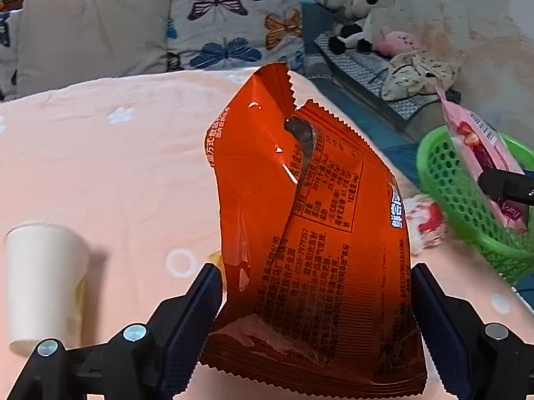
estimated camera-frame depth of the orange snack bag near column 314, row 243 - 10.3 centimetres.
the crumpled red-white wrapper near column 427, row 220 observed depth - 28.5 centimetres.
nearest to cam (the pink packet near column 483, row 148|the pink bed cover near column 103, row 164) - The pink packet.
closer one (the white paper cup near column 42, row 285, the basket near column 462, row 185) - The white paper cup.
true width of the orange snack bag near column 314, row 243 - 6.6 centimetres.
